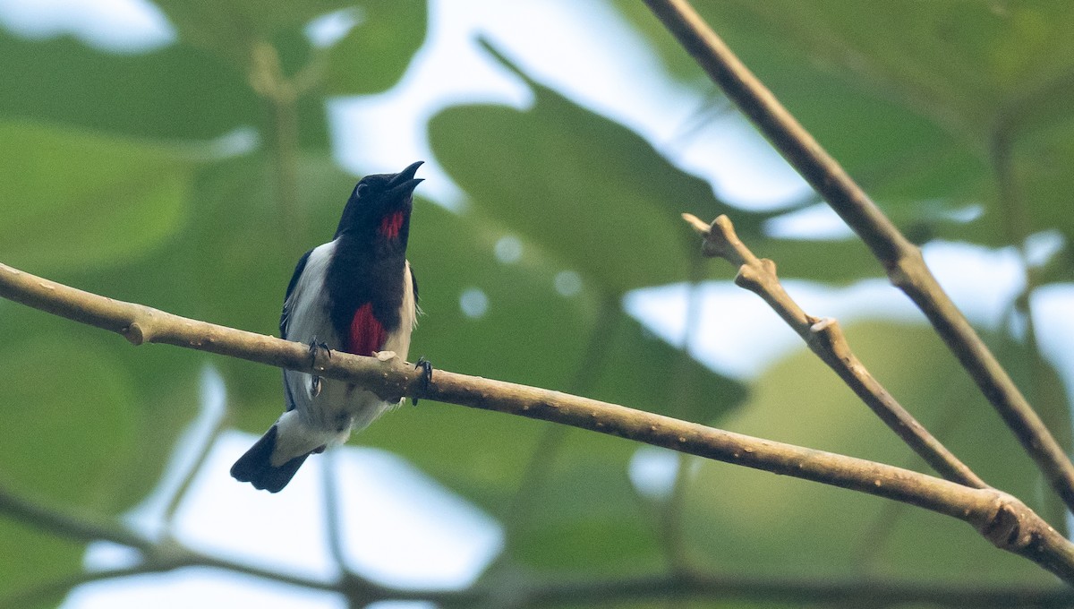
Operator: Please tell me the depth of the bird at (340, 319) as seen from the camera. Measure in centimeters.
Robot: I'd estimate 48.0 centimeters.
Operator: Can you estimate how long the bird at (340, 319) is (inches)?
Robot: around 3.9 inches
